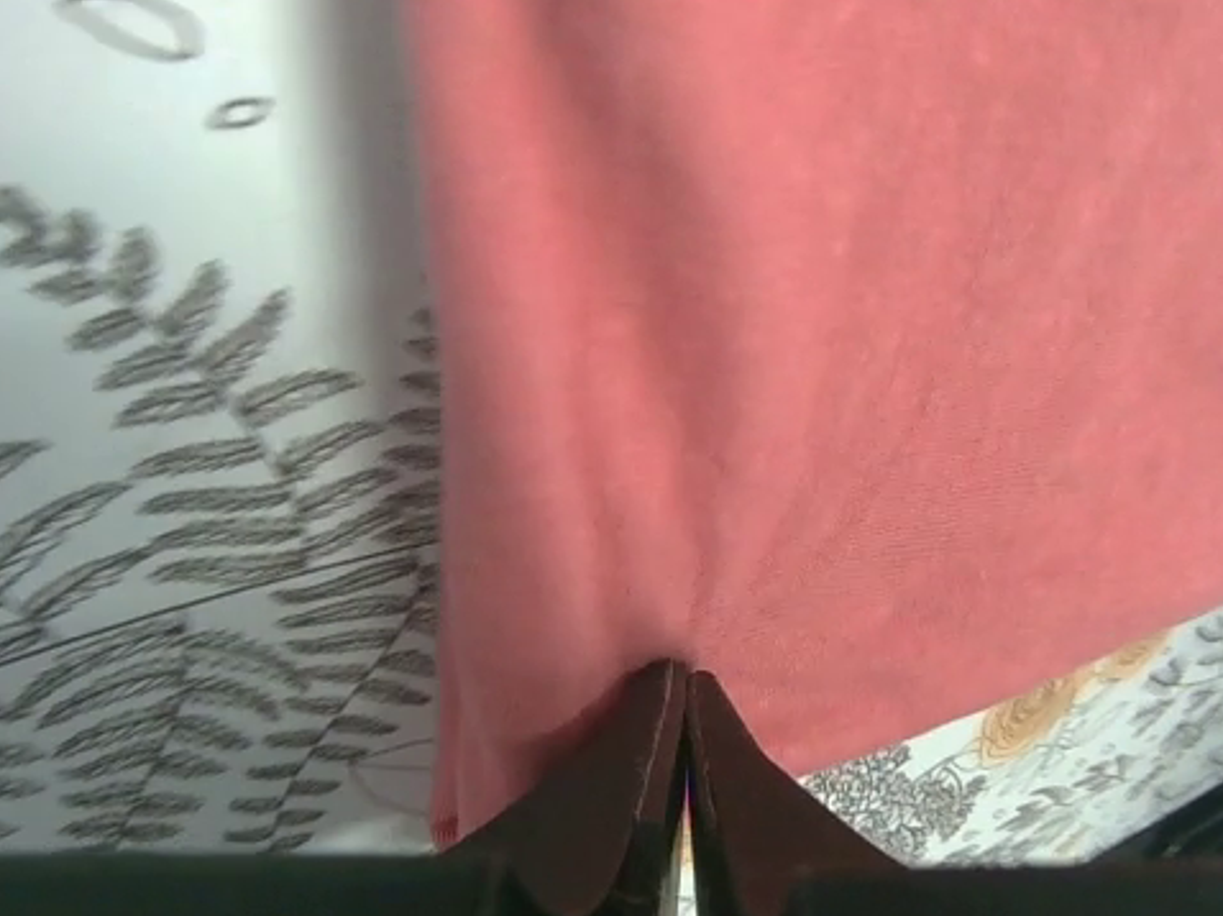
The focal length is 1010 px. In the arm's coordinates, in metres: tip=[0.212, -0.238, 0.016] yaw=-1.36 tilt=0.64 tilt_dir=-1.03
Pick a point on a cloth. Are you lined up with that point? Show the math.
Cloth: at (919, 310)
Going straight down, the gripper lands at: (676, 685)
Offset right in the picture: about 0.039 m
Offset up in the picture: about 0.050 m
Picture right, in the arm's axes = (cos(yaw), sin(yaw)) = (cos(-1.36), sin(-1.36)) = (0.209, -0.978)
Picture up, in the arm's axes = (-sin(yaw), cos(yaw)) = (0.978, 0.209)
Move = offset right * picture right + offset up * picture up = 0.039 * (0.209, -0.978) + 0.050 * (0.978, 0.209) = (0.057, -0.028) m
New position = tip + move = (0.212, -0.238) + (0.057, -0.028) = (0.269, -0.266) m
Distance to move = sqrt(0.057^2 + (-0.028)^2) = 0.064 m
Lined up (within 0.02 m)? 0.064 >= 0.02, so no
